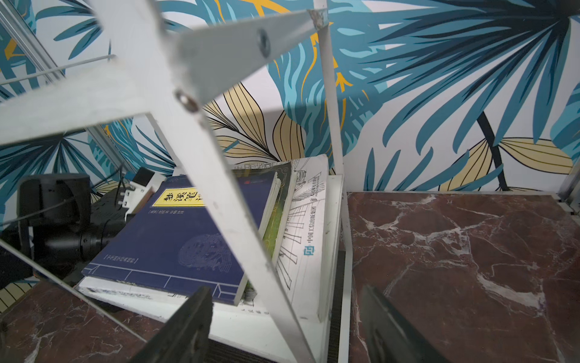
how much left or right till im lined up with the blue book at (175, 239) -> left: 11.5 centimeters
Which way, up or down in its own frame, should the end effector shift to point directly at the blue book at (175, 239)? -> down
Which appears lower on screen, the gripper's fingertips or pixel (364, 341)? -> pixel (364, 341)
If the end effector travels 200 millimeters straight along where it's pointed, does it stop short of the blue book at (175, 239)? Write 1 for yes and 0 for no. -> 0
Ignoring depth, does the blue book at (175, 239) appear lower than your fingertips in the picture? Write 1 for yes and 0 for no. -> 0
